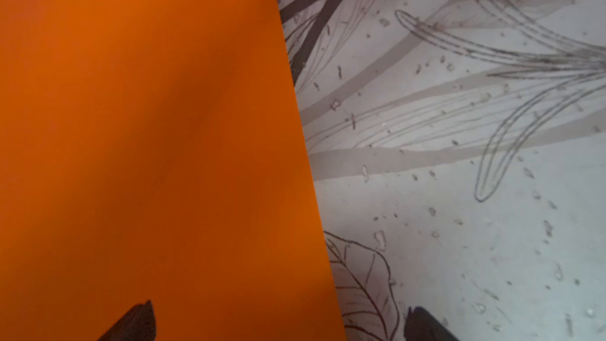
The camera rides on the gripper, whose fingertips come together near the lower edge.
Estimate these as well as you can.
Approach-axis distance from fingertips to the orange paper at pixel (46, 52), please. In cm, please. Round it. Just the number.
11
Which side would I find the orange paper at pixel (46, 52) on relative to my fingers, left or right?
left
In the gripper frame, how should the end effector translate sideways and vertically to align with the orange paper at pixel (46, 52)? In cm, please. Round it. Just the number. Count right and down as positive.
[-13, -6]
